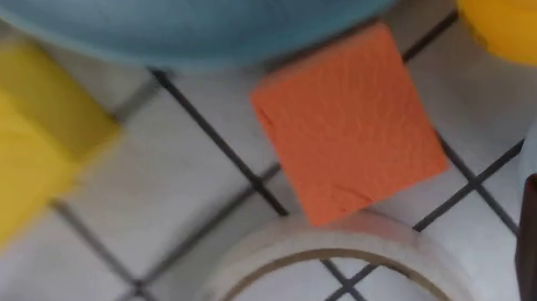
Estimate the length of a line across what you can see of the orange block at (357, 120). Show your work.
Physical span ≈ 3.8 cm
Endpoints: (277, 157), (416, 93)
Span in the image = √((416 − 277)² + (157 − 93)²) = 153 px
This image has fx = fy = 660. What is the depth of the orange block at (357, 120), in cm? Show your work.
Depth = focal length × physical span / span in the image = 660 × 3.8 / 153 = 16.4 cm
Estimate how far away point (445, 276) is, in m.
0.187
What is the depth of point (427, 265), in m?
0.186
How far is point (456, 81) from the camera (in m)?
0.200
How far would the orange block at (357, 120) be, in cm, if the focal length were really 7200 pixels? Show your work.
Depth = focal length × physical span / span in the image = 7200 × 3.8 / 153 = 178.8 cm
